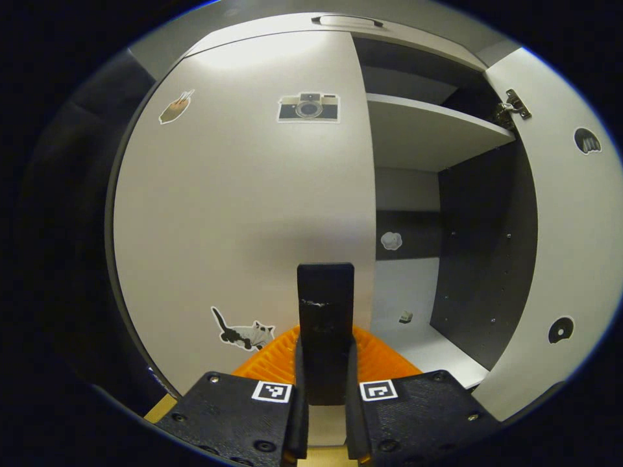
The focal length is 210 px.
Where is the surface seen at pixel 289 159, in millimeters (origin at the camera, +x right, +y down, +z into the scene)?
(-16, -60, 138)

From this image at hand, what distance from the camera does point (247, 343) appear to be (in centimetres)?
14.4

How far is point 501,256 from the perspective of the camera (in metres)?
0.218

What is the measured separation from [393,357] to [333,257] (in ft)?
0.270

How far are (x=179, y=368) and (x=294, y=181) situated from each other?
0.847ft

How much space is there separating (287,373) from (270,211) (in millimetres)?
113

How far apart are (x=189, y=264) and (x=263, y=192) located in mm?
88

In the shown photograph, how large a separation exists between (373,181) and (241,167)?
0.096 m

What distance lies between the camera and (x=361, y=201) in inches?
5.36

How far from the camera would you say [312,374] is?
9.3cm

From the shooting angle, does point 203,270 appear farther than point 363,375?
Yes

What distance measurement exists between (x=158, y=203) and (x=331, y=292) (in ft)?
0.539

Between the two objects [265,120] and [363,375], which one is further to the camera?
[265,120]

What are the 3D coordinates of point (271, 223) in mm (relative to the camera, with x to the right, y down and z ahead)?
(-27, -8, 140)

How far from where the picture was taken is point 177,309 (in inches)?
5.76

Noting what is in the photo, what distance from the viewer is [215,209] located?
141mm

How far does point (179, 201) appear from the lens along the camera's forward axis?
0.468ft

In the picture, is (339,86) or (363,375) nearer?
(363,375)

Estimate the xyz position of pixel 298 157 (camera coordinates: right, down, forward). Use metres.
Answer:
(-0.010, -0.061, 0.138)

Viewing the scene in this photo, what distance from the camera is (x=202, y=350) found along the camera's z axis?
0.485ft

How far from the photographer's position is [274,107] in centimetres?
13.8
